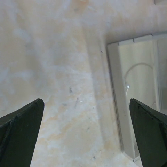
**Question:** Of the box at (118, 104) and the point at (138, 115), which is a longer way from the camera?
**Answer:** The box at (118, 104).

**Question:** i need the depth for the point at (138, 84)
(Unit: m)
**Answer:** 0.321 meters.

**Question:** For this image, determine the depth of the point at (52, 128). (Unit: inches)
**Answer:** 9.8 inches.

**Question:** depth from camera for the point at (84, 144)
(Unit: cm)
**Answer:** 28.0 centimeters.

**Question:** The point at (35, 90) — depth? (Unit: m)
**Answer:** 0.232 meters.

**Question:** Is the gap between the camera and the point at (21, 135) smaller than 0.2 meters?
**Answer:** Yes.

